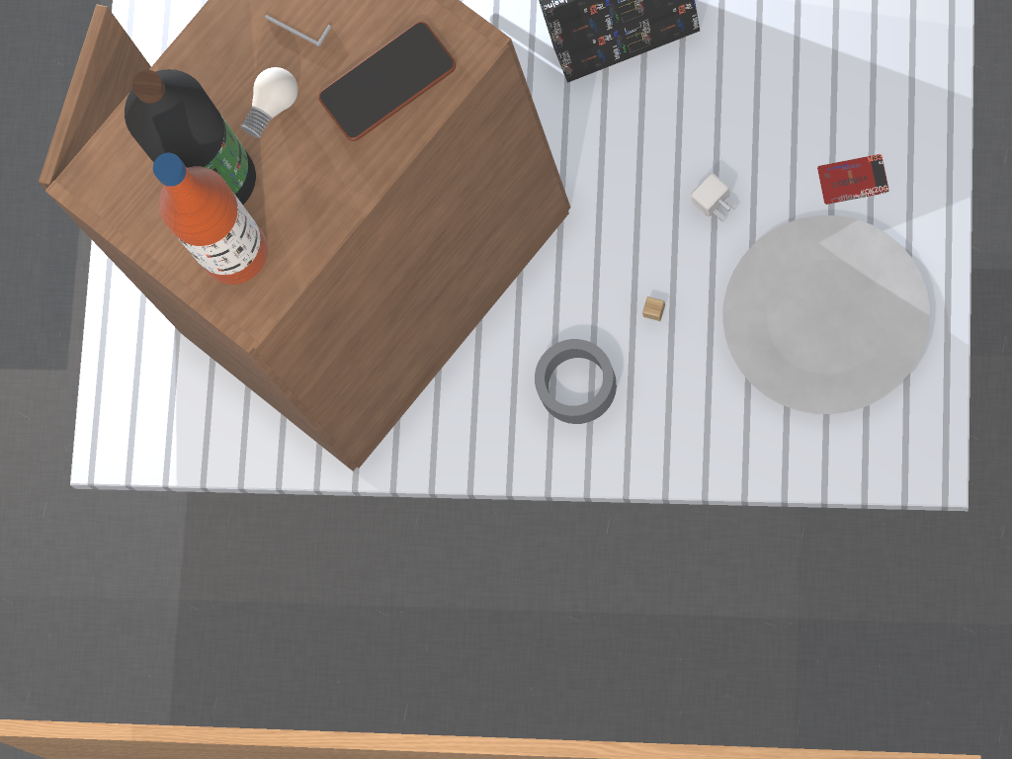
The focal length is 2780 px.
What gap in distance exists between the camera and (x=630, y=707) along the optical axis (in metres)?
4.45

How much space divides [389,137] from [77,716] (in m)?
1.79

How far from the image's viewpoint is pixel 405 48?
308.8cm

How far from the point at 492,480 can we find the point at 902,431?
533 mm

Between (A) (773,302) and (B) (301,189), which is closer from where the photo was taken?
(B) (301,189)

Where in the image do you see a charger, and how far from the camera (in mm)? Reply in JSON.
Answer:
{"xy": [712, 197], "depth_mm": 3633}

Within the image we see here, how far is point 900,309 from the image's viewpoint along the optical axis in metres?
3.60

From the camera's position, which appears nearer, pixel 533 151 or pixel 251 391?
pixel 533 151

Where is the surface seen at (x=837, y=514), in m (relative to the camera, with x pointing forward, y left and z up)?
(4.478, -0.534, -0.217)

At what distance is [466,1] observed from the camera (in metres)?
3.78

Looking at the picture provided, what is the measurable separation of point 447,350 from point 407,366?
0.11 meters

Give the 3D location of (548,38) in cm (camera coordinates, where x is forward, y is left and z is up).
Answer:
(375.6, -5.8, 46.1)

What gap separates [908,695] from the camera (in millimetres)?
4396

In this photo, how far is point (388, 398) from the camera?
3.56 m

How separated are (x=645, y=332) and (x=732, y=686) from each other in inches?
38.66

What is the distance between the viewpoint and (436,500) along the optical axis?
179.85 inches

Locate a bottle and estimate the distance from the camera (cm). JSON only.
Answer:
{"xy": [210, 220], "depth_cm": 286.6}

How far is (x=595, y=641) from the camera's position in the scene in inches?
176.35

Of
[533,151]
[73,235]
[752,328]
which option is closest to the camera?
[533,151]
